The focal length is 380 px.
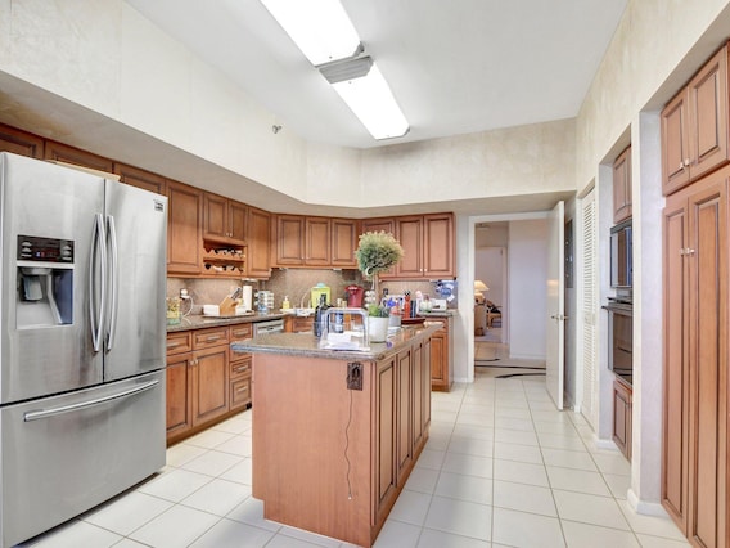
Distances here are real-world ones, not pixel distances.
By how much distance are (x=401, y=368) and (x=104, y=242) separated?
1.85 metres

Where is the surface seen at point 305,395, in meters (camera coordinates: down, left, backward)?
(0.62, 0.31, -1.93)

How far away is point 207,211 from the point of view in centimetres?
375

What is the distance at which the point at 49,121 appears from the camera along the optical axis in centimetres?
217

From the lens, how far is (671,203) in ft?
6.75

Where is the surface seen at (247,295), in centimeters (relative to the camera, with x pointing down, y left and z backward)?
(25, 140, -444)

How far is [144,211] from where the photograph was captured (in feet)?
7.79

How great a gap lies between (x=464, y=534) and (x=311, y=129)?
374 centimetres

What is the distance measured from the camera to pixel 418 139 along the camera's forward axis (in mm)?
4494

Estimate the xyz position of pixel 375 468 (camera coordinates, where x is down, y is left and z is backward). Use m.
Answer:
(0.94, -0.05, -1.84)

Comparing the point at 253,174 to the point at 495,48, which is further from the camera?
the point at 253,174

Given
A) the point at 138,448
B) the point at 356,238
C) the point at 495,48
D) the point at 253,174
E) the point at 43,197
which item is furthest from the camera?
the point at 356,238

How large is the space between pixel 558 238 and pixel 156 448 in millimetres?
4035

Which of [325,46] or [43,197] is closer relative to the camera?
[43,197]

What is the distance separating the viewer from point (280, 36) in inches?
99.5

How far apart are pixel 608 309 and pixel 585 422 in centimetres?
135

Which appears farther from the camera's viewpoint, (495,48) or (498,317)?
(498,317)

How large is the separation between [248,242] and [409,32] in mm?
2780

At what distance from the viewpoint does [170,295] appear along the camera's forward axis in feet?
12.0

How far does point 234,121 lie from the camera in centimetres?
318

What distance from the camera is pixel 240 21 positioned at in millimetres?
2373

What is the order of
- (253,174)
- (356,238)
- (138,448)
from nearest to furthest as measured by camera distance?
(138,448) < (253,174) < (356,238)

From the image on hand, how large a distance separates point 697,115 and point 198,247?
11.9 feet
